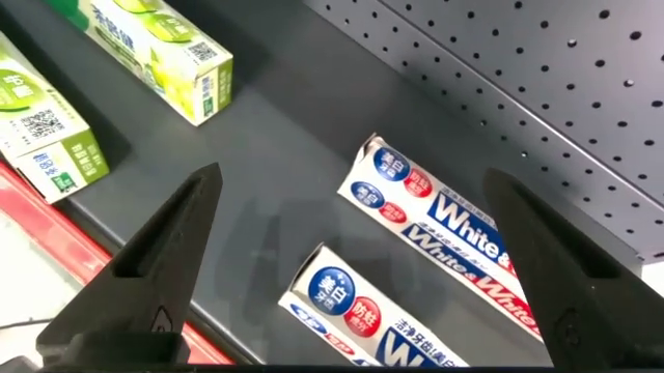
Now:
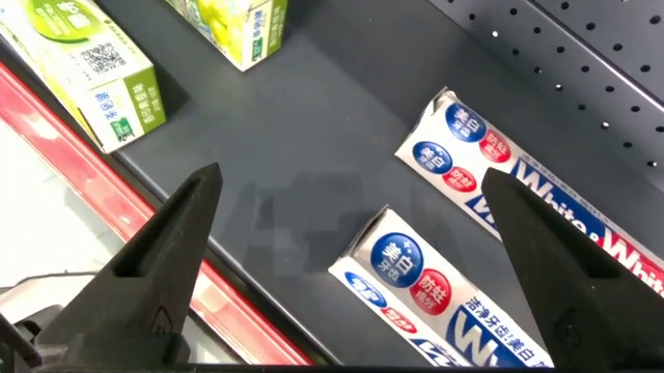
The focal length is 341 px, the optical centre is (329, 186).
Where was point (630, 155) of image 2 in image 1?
[548, 178]
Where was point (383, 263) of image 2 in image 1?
[319, 294]
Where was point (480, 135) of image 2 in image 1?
[404, 174]
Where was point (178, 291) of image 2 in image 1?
on the gripper
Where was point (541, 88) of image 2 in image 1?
[468, 123]
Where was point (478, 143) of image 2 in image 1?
[403, 181]
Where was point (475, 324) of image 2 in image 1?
[403, 342]
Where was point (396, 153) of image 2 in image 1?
[338, 191]
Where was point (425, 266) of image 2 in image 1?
[357, 294]
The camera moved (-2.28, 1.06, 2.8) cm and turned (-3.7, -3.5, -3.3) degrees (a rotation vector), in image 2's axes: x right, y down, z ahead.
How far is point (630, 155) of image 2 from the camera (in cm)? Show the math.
In image 1: (548, 178)
Lens distortion: small
With the camera's turn undone = (548, 178) rotated by (3.7, 3.5, 3.3) degrees = (580, 169)
Parallax in x = 580 - 630 = -50 px
Pixels from centre = 580 - 329 = 251 px
Depth = (focal length * move right - pixels from centre * move ahead) / parallax = (341 * (-2.28) - 251 * 2.8) / (-50) = (-777.48 - 702.8) / (-50) = -1480.28 / (-50) = 29.6 cm
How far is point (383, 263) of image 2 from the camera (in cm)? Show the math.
In image 1: (319, 294)
Lens distortion: small
With the camera's turn undone = (319, 294) rotated by (3.7, 3.5, 3.3) degrees = (334, 270)
Parallax in x = 334 - 383 = -49 px
Pixels from centre = 334 - 329 = 5 px
Depth = (focal length * move right - pixels from centre * move ahead) / parallax = (341 * (-2.28) - 5 * 2.8) / (-49) = (-777.48 - 14) / (-49) = -791.48 / (-49) = 16.2 cm
